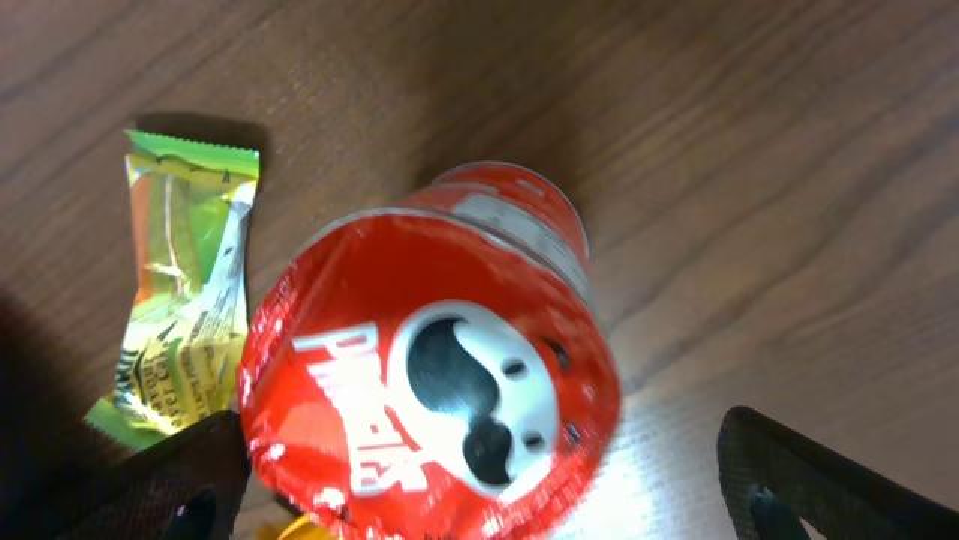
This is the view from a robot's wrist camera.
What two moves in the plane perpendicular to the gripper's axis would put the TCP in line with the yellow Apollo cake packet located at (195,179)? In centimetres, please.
The in-plane displacement from the gripper axis to the yellow Apollo cake packet located at (195,179) amounts to 10.2 centimetres to the left and 2.7 centimetres up.
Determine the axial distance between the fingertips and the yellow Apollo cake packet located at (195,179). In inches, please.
The axial distance from the jaws to the yellow Apollo cake packet located at (195,179) is 4.0 inches.
